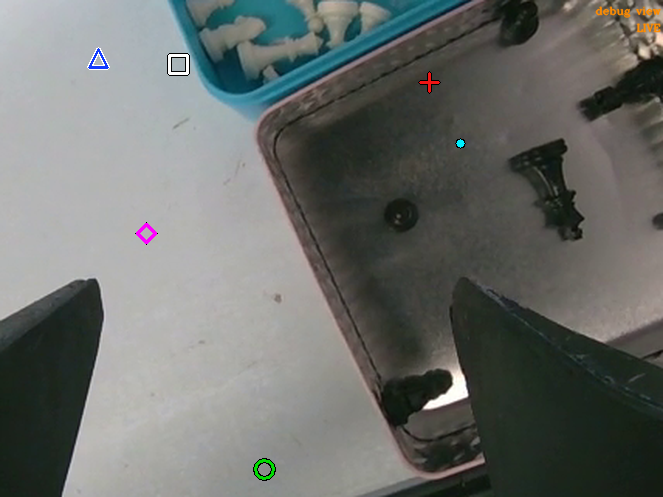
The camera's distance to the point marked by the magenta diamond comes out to 32 cm.
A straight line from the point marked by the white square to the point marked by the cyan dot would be 15 cm long.
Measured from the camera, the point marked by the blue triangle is 32 cm away.
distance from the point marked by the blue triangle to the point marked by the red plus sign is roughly 18 cm
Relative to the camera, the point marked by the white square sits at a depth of 31 cm.
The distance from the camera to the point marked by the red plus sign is 29 cm.
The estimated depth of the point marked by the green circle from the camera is 31 cm.
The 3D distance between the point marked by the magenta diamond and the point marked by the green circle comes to 14 cm.
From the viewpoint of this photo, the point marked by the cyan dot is 29 cm away.
